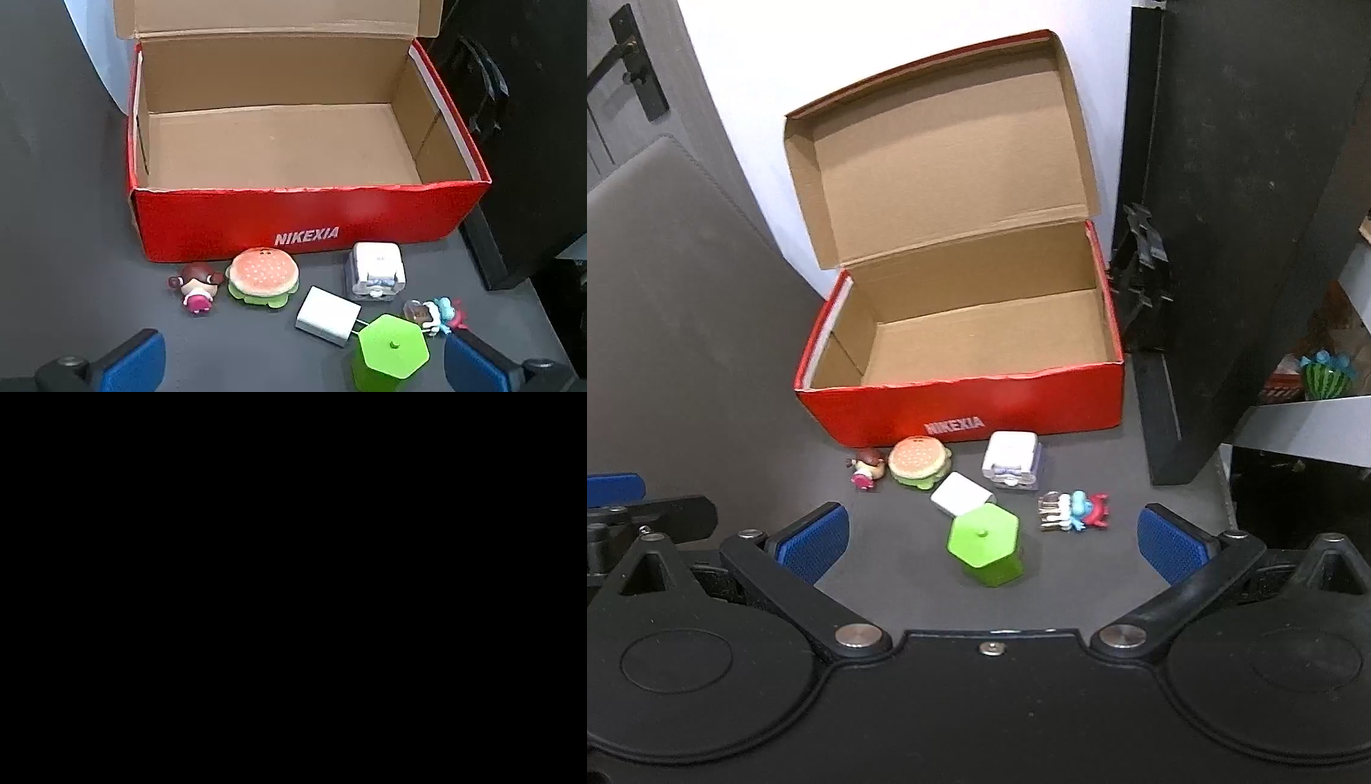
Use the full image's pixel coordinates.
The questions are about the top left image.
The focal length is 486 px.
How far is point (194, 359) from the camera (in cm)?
38.2
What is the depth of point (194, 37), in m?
0.483
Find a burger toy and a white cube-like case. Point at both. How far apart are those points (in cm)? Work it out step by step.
Burger toy: pixel (263, 277), depth ≈ 41.5 cm
White cube-like case: pixel (375, 271), depth ≈ 43.0 cm
Difference in the image plane ≈ 9.8 cm
Depth difference = 43.0 - 41.5 = 1.5 cm
Straight-line distance = √(difference in the image plane² + depth difference²) = √(9.8² + 1.5²) = 9.9 cm
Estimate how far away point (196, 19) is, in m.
0.480
